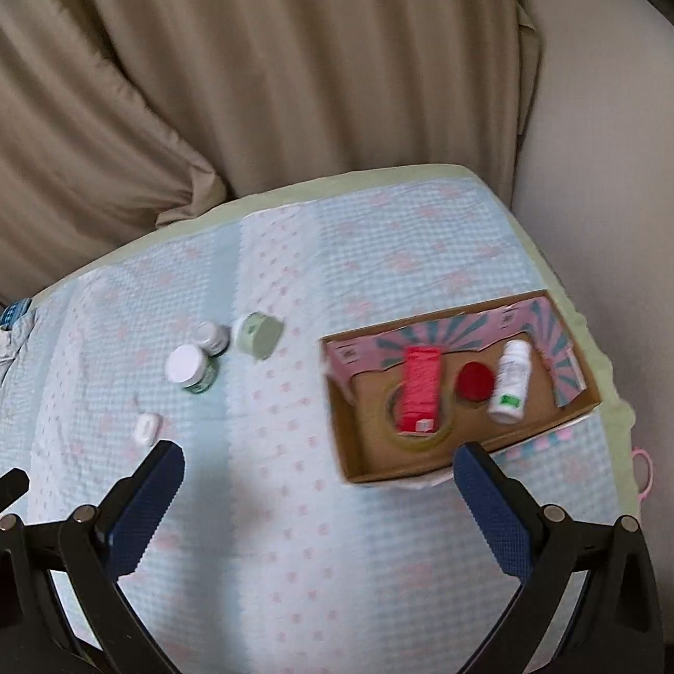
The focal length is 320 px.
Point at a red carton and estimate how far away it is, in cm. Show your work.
Position in the image: (420, 389)
Edge pixels: (417, 434), (422, 346)
Apparent size = sqrt((422 - 417)**2 + (434 - 346)**2) = 88 px
Physical size ~ 10.3 cm
Distance from the camera = focal length * physical size / apparent size = 320 * 10.3 / 88 = 37.5 cm
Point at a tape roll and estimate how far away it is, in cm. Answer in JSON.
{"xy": [426, 443], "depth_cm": 36.9}
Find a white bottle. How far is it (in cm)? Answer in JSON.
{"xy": [511, 381], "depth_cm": 34.9}
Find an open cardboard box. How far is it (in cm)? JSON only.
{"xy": [368, 461], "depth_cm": 38.2}
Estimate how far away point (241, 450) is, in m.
0.443
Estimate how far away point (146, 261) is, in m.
0.726
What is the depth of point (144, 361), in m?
0.568
